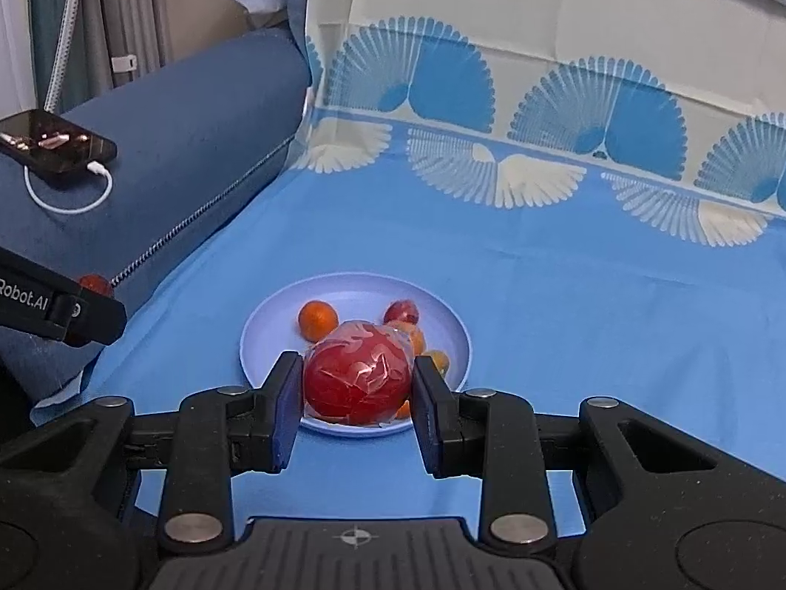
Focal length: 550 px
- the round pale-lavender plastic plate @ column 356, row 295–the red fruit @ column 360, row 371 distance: 41.4 centimeters
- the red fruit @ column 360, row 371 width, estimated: 2.6 centimeters
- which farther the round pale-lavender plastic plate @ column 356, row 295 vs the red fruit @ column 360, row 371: The round pale-lavender plastic plate
